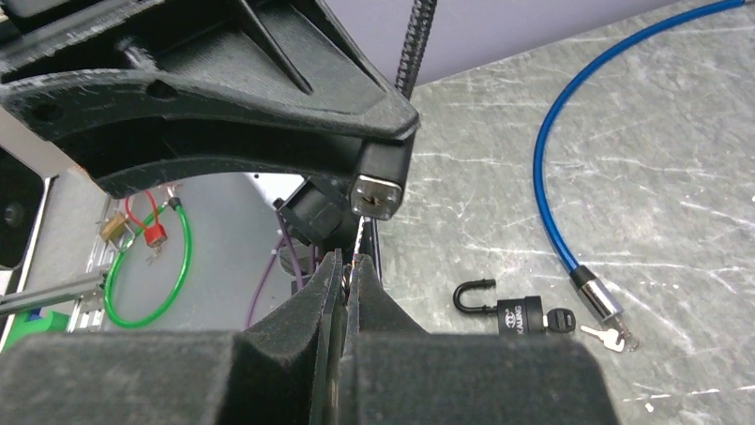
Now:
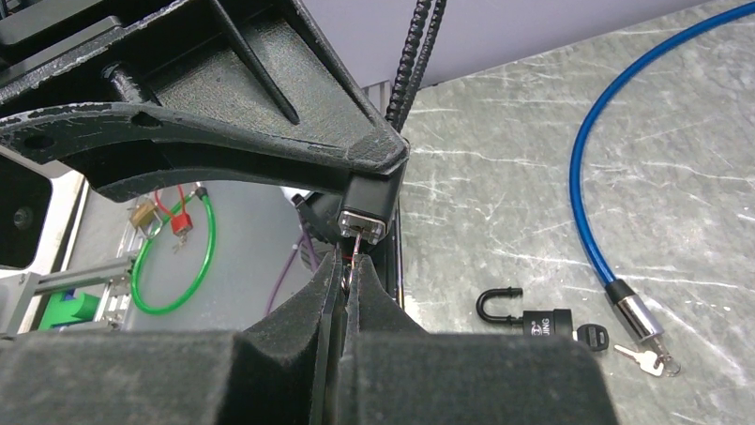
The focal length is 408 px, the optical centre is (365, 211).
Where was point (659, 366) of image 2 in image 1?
[621, 342]
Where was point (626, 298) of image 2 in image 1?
[588, 282]
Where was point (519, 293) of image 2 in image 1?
[492, 284]
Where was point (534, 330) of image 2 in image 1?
[508, 317]
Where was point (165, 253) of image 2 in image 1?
[139, 266]
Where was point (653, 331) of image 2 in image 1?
[614, 311]
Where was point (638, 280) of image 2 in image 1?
[598, 265]
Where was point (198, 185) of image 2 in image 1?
[170, 195]
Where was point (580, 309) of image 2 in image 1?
[548, 295]
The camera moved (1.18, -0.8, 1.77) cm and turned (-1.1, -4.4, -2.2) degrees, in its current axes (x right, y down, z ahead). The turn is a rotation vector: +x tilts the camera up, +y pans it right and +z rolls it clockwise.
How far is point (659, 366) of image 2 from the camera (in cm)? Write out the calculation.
Same point in image 1: (621, 342)
Lens distortion: small
With the camera's turn undone = (621, 342) rotated by (1.1, 4.4, 2.2) degrees = (660, 351)
Parallax in y = 351 - 366 = -15 px
Pixels from centre = 351 - 211 = 140 px
Depth = (focal length × move down - pixels from centre × move ahead) / parallax = (408 × (-0.8) - 140 × 1.77) / (-15) = (-326.4 - 247.8) / (-15) = -574.2 / (-15) = 38.3 cm
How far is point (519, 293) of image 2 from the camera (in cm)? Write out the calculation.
Same point in image 1: (492, 284)
Lens distortion: small
With the camera's turn undone = (492, 284) rotated by (1.1, 4.4, 2.2) degrees = (524, 283)
Parallax in y = 283 - 293 = -10 px
Pixels from centre = 283 - 211 = 72 px
Depth = (focal length × move down - pixels from centre × move ahead) / parallax = (408 × (-0.8) - 72 × 1.77) / (-10) = (-326.4 - 127.44) / (-10) = -453.84 / (-10) = 45.4 cm
